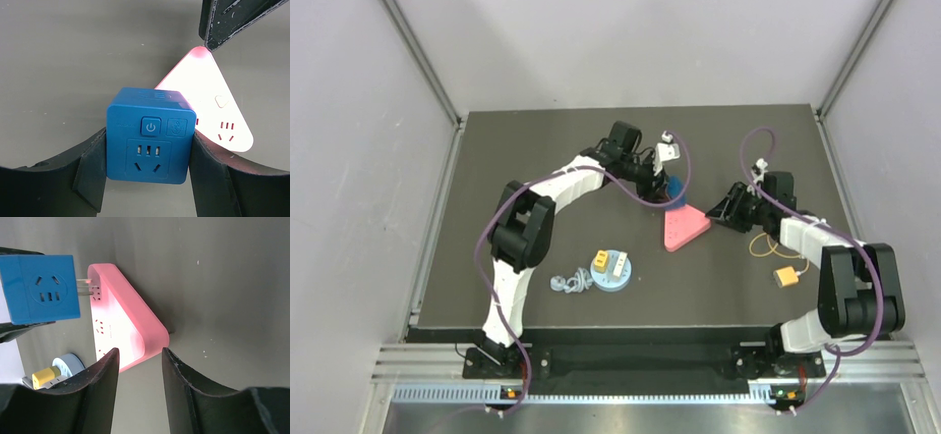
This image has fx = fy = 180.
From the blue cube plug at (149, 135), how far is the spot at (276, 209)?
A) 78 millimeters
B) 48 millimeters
A) 78 millimeters
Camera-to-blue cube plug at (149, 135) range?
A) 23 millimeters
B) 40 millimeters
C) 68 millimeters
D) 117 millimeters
D) 117 millimeters
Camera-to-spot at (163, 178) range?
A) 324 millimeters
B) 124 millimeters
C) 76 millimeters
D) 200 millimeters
B) 124 millimeters
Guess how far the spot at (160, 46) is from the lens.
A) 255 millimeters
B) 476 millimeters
A) 255 millimeters
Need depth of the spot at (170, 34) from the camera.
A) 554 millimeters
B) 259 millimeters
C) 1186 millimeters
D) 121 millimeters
B) 259 millimeters
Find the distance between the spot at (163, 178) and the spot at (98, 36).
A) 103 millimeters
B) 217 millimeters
B) 217 millimeters
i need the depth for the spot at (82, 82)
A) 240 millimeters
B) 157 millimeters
A) 240 millimeters
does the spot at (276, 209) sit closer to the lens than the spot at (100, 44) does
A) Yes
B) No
A) Yes
